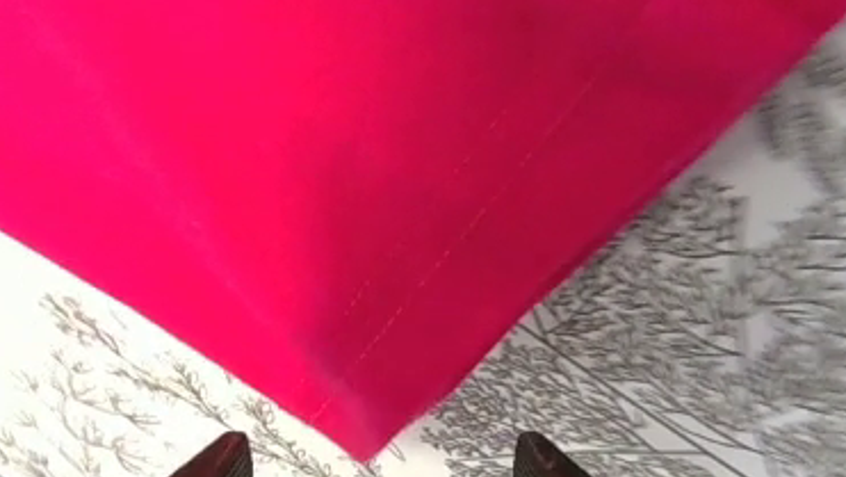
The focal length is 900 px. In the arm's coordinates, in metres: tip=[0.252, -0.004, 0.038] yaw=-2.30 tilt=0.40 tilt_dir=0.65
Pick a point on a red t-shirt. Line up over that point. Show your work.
Red t-shirt: pixel (320, 74)
Where the gripper would land: (430, 353)
Gap right in the image ≈ -0.019 m
Gap up in the image ≈ 0.053 m
Image right, in the arm's axes = (cos(yaw), sin(yaw)) = (cos(-2.30), sin(-2.30)) = (-0.666, -0.746)
Image up, in the arm's axes = (-sin(yaw), cos(yaw)) = (0.746, -0.666)
Move = gap right · image right + gap up · image up = -0.019 · (-0.666, -0.746) + 0.053 · (0.746, -0.666) = (0.052, -0.021) m
New position = tip + move = (0.252, -0.004) + (0.052, -0.021) = (0.304, -0.025) m
Length of the move = √(0.052² + (-0.021)²) = 0.056 m
Lined up to begin with (within 0.02 m)? 0.056 ≥ 0.02, so no
